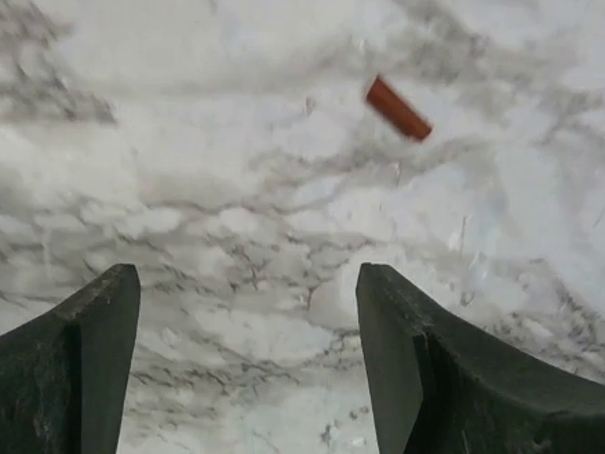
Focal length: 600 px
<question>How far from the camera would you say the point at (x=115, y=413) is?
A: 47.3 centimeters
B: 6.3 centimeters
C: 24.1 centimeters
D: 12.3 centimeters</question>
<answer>D: 12.3 centimeters</answer>
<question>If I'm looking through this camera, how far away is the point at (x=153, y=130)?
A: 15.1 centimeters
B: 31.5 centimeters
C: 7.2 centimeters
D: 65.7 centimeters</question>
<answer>B: 31.5 centimeters</answer>
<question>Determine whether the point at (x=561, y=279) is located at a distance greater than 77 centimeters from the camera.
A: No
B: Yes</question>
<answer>A: No</answer>
